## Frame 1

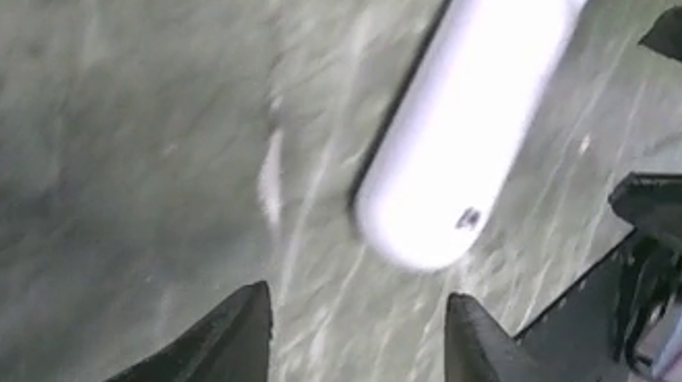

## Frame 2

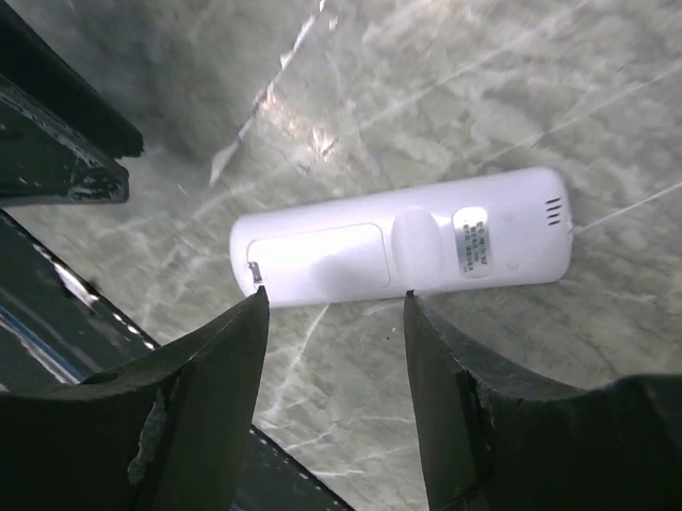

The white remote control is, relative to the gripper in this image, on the right.
